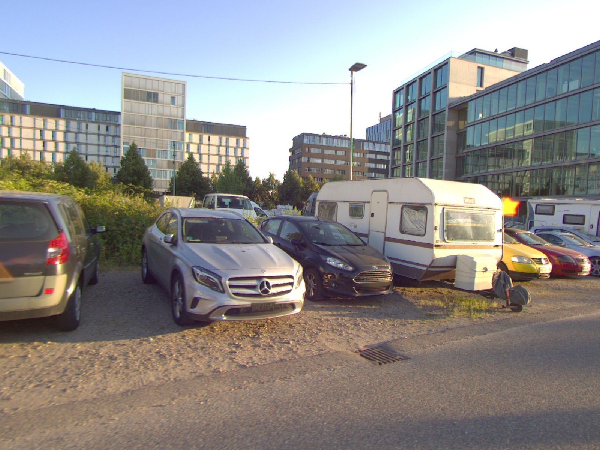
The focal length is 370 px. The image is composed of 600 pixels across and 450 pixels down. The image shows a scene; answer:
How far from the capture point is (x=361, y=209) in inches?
355

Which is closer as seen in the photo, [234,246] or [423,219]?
[234,246]

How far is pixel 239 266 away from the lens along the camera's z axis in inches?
180

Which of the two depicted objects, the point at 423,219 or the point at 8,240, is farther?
the point at 423,219

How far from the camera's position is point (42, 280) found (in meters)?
3.77

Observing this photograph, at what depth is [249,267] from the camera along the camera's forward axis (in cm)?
461

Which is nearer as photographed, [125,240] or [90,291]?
[90,291]

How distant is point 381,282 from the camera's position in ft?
21.6

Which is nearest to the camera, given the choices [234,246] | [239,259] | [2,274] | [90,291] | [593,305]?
[2,274]

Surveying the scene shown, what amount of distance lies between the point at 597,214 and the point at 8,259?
20677 mm

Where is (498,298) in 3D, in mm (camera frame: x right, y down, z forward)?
(4008, 1431, 7689)

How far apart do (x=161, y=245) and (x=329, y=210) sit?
6571 mm

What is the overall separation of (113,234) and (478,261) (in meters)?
8.38

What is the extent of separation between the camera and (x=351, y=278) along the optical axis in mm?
6198

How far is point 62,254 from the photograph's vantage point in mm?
4159

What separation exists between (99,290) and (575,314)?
27.7ft

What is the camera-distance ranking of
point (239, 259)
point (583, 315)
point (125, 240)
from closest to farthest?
point (239, 259), point (583, 315), point (125, 240)

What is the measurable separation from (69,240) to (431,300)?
624 centimetres

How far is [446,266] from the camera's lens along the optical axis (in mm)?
7583

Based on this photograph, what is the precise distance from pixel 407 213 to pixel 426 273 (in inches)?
47.9

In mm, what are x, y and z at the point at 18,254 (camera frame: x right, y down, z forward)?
(-2930, 289, 3694)

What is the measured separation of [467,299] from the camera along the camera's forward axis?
764 cm

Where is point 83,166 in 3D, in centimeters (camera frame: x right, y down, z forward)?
(-3703, -957, 6110)
